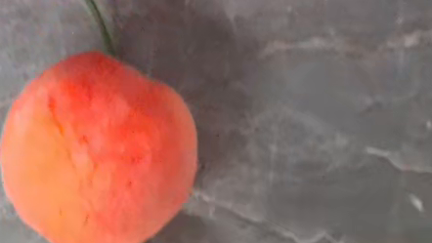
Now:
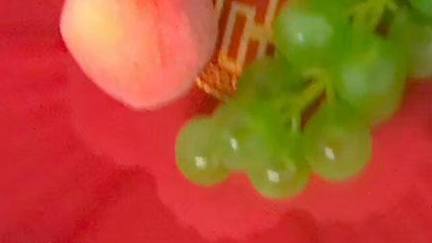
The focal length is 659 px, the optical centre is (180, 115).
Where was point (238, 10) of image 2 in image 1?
out of view
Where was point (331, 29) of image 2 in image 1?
out of view
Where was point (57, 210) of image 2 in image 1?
out of view
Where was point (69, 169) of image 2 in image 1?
out of view
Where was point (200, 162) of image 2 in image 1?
out of view
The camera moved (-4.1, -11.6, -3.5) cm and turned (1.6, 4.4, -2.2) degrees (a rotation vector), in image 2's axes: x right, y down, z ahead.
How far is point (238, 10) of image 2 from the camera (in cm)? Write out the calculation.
Match in image 1: out of view, so can't triangulate
Depth: about 20.4 cm
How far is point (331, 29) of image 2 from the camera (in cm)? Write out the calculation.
Match in image 1: out of view, so can't triangulate
Depth: about 16.5 cm
